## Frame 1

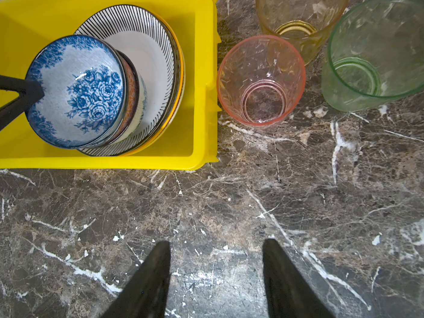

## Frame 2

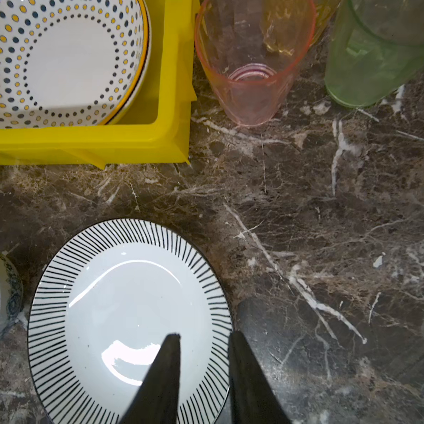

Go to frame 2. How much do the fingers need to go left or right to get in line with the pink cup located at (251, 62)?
right by 53 mm
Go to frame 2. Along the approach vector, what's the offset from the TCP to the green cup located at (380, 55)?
about 120 mm
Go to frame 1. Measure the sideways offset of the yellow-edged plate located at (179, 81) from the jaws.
left by 44 mm
